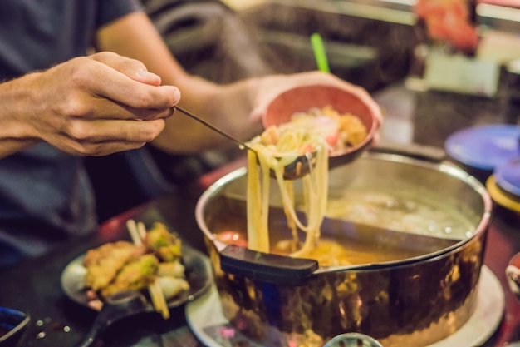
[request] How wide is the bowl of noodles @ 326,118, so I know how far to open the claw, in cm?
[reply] 11.3
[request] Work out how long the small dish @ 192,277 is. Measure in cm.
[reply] 14.8
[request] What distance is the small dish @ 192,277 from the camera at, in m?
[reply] 0.934
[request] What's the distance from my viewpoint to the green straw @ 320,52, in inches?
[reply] 43.6
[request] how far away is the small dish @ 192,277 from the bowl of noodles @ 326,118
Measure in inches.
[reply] 8.3
